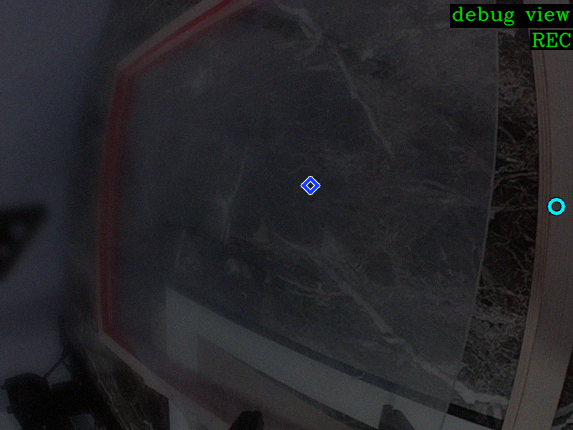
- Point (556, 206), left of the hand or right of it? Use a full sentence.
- To center on point (556, 206), the arm must translate right.
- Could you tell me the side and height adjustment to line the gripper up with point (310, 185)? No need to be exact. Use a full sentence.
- For a straight-on approach to point (310, 185), shift the end effector 1 cm left and 3 cm up.
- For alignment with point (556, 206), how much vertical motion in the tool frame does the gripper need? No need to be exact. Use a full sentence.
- The gripper's vertical error to point (556, 206), expressed in its own frame, is 5 cm up.
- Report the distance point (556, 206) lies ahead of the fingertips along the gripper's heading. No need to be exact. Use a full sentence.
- Moving straight along its axis, the tool tip reaches the level of point (556, 206) after 5 cm.
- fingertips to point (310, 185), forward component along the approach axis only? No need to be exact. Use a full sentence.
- The forward offset of point (310, 185) from the gripper's fingertips along the gripper's axis is 13 cm.
